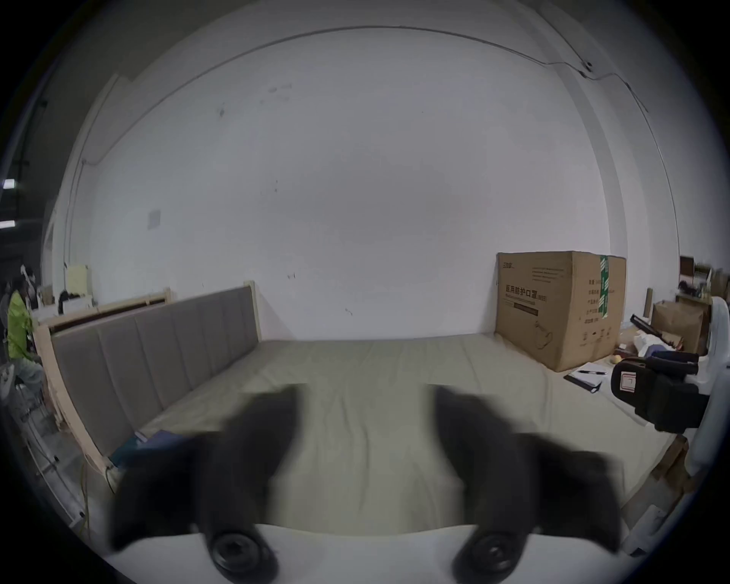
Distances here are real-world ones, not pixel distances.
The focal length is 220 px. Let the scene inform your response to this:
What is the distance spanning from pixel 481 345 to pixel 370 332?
0.646 meters

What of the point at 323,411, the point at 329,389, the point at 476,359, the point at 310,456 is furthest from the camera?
the point at 476,359

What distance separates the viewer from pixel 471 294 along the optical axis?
121.1cm

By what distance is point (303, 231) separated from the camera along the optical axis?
121.3 centimetres

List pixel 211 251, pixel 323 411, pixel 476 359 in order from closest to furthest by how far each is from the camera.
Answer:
1. pixel 323 411
2. pixel 476 359
3. pixel 211 251

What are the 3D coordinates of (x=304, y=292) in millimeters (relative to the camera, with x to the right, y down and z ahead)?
(-362, -3, 1260)

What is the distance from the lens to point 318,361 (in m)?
0.965

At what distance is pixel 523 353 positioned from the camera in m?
0.857

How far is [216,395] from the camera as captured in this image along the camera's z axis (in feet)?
2.042

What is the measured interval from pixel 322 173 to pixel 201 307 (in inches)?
39.06

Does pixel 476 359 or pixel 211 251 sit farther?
pixel 211 251

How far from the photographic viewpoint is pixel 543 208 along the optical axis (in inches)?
42.65

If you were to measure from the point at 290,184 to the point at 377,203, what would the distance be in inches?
21.76

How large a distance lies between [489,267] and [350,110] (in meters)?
1.356

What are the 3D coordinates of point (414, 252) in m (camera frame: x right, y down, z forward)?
(0.283, -0.232, 1.197)

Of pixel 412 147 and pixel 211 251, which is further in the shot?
pixel 211 251

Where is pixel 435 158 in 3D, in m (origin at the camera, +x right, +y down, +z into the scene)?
(0.424, -0.819, 1.106)

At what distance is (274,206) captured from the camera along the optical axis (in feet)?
3.937

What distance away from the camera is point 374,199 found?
3.832 feet

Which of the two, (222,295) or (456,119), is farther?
(456,119)

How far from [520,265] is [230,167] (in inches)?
76.33

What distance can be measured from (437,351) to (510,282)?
591 mm

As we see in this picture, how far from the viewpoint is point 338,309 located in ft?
4.150
